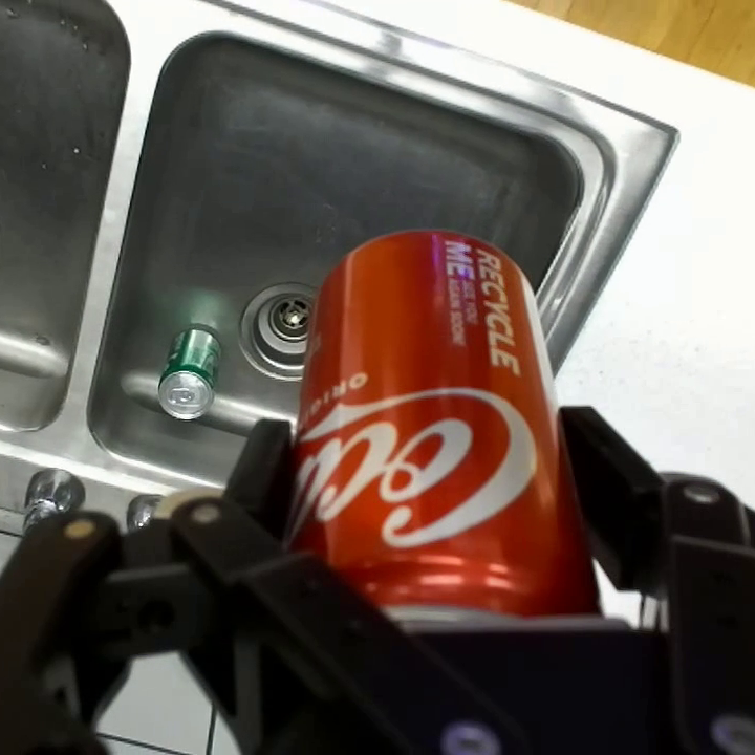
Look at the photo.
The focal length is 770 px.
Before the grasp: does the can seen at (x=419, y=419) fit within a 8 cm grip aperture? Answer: Yes.
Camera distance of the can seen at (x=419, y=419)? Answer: I'd estimate 13.8 cm.
